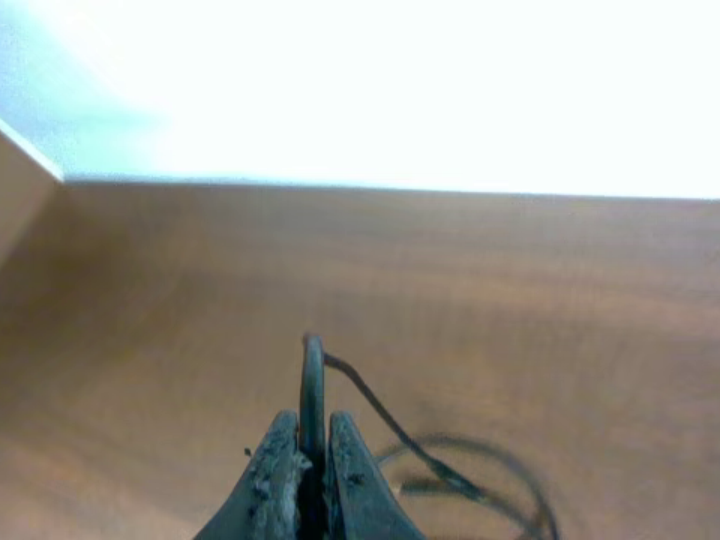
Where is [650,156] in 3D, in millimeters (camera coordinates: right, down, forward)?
(268, -105, 476)

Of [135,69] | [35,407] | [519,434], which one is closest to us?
[519,434]

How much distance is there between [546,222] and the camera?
534mm

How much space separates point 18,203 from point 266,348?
59.6 cm

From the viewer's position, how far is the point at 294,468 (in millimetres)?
71

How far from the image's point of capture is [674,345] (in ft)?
1.432

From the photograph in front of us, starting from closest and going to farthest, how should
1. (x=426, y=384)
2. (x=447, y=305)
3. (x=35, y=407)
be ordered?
(x=426, y=384)
(x=447, y=305)
(x=35, y=407)

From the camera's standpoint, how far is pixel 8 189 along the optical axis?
786 mm

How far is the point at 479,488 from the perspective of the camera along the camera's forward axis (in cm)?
41.7

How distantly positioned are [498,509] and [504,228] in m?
0.279

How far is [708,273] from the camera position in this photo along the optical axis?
46.0 cm

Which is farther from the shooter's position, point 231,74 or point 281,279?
point 281,279

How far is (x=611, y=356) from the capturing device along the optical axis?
44.5 centimetres

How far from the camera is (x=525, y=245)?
1.728 ft

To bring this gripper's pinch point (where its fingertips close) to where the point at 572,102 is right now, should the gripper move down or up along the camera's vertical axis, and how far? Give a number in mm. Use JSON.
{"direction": "up", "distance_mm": 182}

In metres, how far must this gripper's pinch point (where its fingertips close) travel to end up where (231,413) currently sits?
0.459

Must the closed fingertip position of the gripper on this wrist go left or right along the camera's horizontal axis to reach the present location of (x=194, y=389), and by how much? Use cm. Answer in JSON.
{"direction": "left", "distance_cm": 18.2}

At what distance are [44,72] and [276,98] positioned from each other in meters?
0.344

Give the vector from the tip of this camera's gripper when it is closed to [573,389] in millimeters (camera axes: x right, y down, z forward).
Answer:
(193, 69, 345)

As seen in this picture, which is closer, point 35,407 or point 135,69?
point 135,69

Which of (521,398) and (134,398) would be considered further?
(134,398)

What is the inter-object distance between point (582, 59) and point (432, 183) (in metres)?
0.217

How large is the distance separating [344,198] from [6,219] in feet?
2.010

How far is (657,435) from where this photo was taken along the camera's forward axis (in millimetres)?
405

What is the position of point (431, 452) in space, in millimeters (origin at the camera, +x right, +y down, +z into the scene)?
(63, 163, 442)

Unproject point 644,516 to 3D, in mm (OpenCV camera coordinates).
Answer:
(209, 182, 379)

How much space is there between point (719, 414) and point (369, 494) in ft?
1.454
